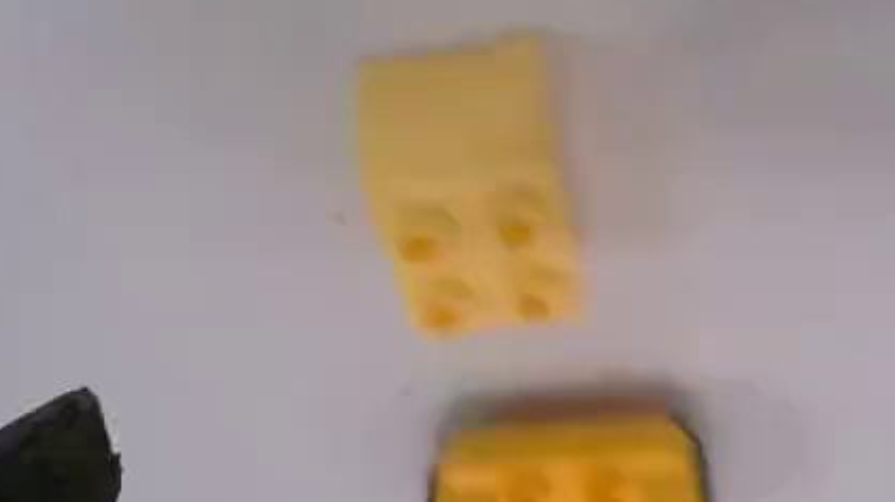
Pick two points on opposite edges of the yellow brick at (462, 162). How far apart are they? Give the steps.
True size ≈ 5.2 cm
Opposite edges: (445, 47), (488, 328)
Apparent size = √((488 − 445)² + (328 − 47)²) = 284 px
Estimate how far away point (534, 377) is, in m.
0.189
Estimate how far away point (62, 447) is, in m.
0.084
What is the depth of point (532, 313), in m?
0.151
